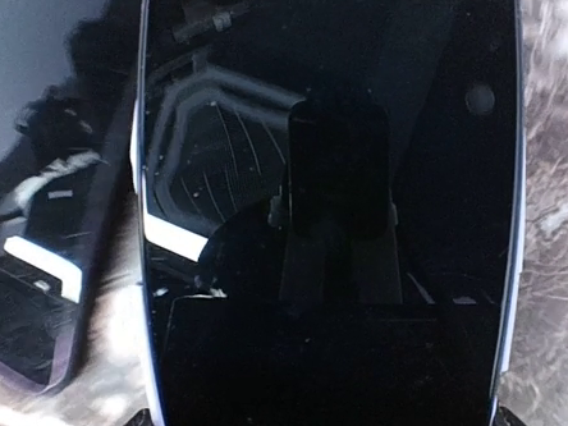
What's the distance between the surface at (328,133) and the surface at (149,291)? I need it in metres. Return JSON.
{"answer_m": 0.05}
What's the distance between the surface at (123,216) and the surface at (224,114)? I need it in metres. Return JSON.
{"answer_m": 0.05}
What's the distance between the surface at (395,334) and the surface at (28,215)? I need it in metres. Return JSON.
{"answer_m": 0.09}
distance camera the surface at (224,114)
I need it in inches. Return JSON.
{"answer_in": 3}
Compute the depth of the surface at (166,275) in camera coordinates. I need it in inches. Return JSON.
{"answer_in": 3}
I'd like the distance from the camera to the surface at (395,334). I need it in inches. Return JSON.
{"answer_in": 3}
